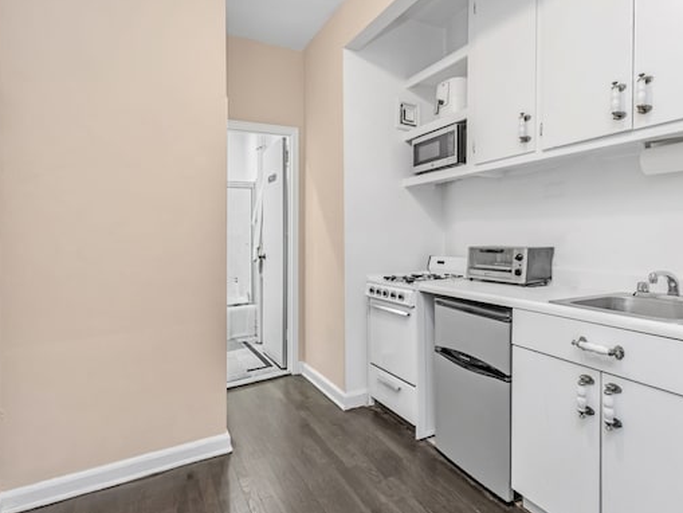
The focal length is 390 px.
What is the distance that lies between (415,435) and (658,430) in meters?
1.35

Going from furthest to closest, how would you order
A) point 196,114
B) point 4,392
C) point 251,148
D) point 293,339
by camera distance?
point 251,148 > point 293,339 > point 196,114 > point 4,392

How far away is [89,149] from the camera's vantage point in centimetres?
180

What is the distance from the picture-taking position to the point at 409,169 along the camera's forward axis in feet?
9.57

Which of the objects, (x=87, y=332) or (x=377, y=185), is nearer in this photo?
(x=87, y=332)

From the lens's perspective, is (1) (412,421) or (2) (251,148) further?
(2) (251,148)

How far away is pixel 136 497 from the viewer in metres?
1.79

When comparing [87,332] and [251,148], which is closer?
[87,332]

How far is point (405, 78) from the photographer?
9.54 ft

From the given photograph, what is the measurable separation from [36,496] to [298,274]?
212 cm

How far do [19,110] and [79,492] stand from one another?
1.74 metres

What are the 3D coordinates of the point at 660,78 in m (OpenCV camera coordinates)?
(1.14, -0.64, 1.41)

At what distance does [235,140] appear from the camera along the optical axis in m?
5.21

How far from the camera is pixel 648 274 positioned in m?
1.75

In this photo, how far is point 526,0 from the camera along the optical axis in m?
1.88

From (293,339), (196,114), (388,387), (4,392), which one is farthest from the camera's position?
(293,339)

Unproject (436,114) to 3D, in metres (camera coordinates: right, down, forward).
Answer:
(0.66, -0.98, 2.70)

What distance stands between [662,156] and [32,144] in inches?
105

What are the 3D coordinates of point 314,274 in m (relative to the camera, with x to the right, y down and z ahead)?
(-0.22, 0.15, 3.20)

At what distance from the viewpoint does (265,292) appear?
13.2 feet

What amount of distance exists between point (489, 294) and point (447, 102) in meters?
1.35

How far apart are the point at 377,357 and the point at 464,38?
7.67 ft

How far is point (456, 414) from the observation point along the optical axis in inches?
78.7
